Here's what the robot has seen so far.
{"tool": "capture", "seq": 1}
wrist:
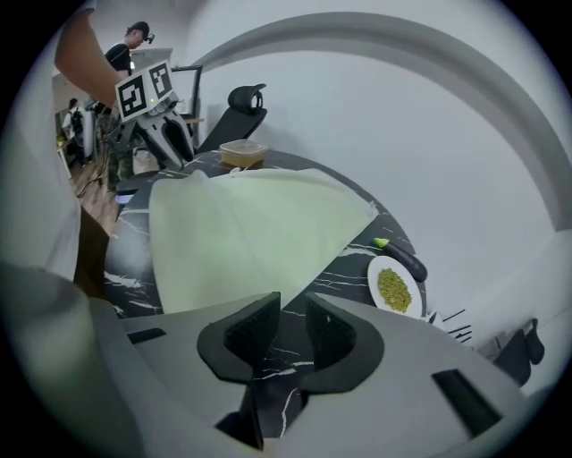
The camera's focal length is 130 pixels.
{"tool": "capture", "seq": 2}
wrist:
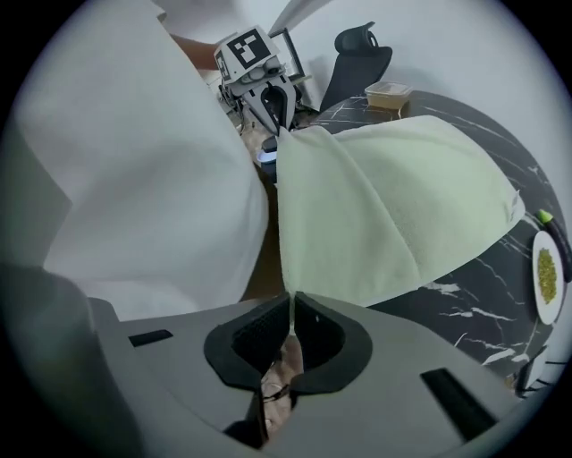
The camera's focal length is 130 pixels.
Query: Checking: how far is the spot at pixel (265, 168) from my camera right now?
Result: 68.1 centimetres
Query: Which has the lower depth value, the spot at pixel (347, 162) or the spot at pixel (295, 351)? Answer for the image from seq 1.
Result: The spot at pixel (295, 351)
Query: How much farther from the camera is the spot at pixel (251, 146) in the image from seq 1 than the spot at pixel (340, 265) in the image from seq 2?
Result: 29.4 centimetres
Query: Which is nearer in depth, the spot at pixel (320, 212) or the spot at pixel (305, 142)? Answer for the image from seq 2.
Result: The spot at pixel (320, 212)
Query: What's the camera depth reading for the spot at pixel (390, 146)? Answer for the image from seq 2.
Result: 18.6 centimetres
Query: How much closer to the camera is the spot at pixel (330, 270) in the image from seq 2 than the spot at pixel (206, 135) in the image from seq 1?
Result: 133.8 centimetres
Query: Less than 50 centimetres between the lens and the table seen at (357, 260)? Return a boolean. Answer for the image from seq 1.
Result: True
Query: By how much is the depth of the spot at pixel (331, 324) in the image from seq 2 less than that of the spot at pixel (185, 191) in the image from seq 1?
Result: 17.4 centimetres
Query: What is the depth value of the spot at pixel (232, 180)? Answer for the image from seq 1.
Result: 31.8 centimetres
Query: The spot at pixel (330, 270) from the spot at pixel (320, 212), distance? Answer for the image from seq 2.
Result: 6.7 centimetres
